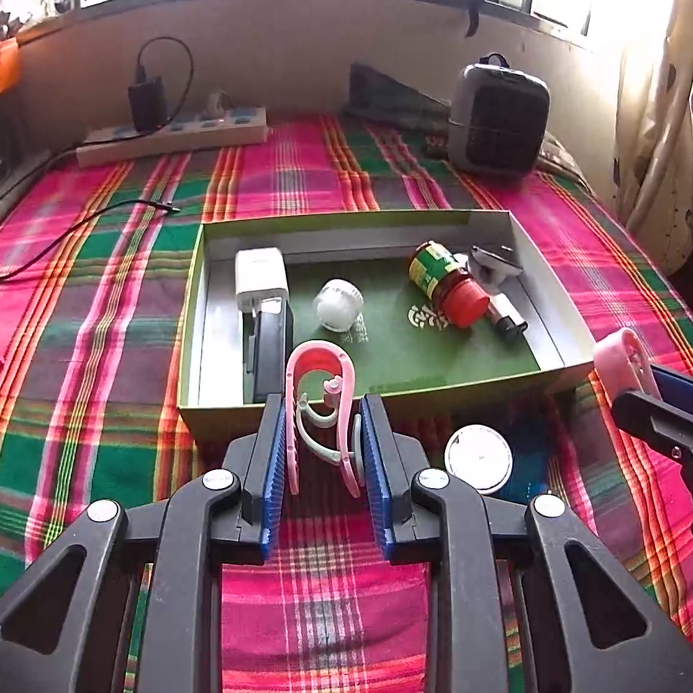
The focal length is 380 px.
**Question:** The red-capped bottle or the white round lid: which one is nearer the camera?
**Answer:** The white round lid

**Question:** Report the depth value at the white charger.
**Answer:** 0.238 m

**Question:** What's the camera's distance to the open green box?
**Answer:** 0.226 m

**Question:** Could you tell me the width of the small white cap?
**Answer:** 0.028 m

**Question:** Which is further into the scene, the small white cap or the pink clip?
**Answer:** The small white cap

